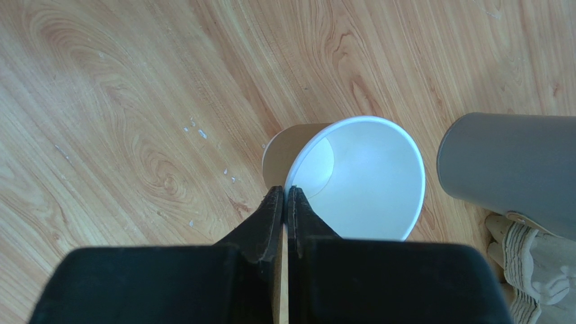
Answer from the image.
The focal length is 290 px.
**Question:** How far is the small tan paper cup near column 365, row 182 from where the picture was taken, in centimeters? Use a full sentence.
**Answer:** The small tan paper cup near column 365, row 182 is at a depth of 19 cm.

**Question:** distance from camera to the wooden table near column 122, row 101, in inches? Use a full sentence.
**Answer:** From the viewpoint of this photo, the wooden table near column 122, row 101 is 9 in away.

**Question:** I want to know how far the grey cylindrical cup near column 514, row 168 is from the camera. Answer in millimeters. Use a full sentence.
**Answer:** From the viewpoint of this photo, the grey cylindrical cup near column 514, row 168 is 254 mm away.

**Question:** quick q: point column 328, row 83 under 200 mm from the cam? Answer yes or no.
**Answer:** no

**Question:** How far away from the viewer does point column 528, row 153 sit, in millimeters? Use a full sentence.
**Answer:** Relative to the camera, point column 528, row 153 sits at a depth of 246 mm.

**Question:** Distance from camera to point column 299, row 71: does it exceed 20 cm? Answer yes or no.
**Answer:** yes

